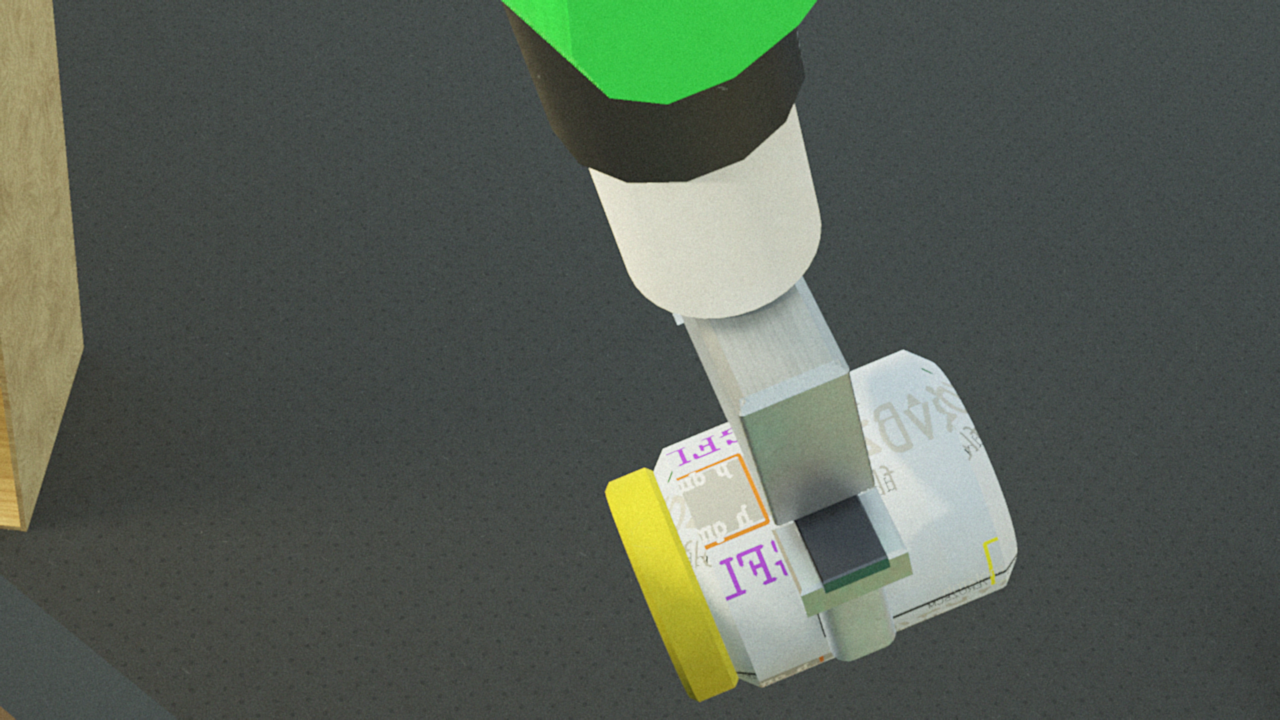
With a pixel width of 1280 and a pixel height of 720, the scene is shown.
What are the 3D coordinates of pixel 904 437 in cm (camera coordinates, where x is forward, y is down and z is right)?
(51.3, 2.1, 7.2)

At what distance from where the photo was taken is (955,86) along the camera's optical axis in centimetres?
246.8

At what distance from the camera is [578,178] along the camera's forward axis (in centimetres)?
222.8

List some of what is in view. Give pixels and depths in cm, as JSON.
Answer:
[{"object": "jar", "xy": [738, 567], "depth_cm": 50.9}]

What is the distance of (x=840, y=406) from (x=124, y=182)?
181.2 cm

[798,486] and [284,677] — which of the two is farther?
[284,677]

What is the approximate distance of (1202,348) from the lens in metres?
2.177

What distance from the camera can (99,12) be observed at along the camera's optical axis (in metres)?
2.316

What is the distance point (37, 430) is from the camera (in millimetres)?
1757

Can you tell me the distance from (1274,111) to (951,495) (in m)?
2.195

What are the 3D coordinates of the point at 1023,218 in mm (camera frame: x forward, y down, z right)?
(2296, -172, 465)

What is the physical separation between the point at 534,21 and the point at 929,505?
238mm

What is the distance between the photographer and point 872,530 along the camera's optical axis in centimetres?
44.9

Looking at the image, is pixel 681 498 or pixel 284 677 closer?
pixel 681 498

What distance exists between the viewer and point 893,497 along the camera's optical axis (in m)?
0.509

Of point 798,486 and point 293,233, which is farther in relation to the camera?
point 293,233

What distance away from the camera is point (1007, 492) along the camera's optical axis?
1.974 m

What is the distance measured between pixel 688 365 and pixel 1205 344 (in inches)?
24.32
